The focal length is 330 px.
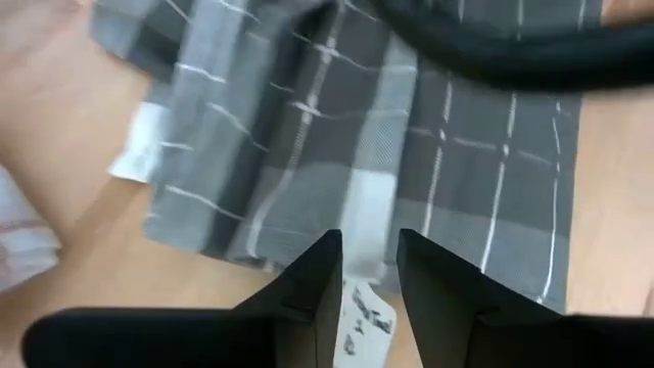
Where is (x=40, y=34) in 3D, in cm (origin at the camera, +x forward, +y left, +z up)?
(17.8, 15.7, 8.4)

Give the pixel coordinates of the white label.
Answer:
[364,317]

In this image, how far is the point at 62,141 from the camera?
0.166 m

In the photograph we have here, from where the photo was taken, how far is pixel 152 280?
157 mm

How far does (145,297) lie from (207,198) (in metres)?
0.059

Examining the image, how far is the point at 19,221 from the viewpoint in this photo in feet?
0.442

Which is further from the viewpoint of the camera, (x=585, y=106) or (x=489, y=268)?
(x=585, y=106)

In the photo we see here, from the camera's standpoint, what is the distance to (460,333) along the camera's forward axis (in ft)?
0.201

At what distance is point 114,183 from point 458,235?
17.1cm

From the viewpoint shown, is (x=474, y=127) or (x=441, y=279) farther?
(x=474, y=127)

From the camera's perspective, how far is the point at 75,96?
17.3 cm

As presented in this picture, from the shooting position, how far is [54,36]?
0.179m

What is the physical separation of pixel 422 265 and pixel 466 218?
0.301 feet

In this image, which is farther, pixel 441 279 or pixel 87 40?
pixel 87 40

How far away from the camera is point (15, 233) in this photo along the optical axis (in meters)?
0.132

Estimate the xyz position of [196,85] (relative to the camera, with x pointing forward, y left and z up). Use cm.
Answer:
(15.4, 6.2, 4.9)

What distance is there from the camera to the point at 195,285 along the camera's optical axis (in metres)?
0.160

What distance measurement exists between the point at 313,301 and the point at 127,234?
0.454 ft
